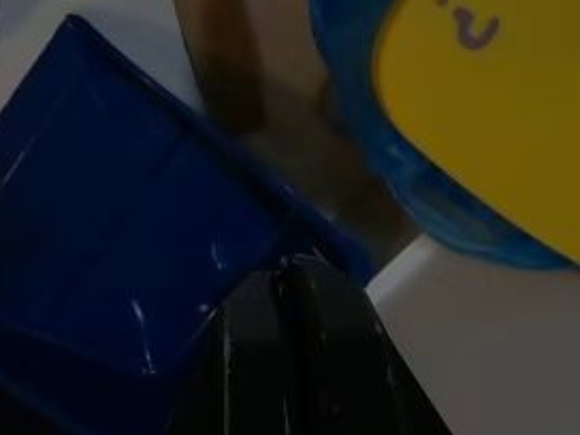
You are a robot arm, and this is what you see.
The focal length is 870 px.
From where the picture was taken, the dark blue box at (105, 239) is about 72.2 centimeters away.
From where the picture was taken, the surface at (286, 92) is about 69.7 centimeters away.
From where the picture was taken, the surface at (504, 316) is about 57.3 centimeters away.
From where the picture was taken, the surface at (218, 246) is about 75.6 centimeters away.
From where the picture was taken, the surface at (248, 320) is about 8.8 centimeters away.
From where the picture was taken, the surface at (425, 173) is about 43.4 centimeters away.
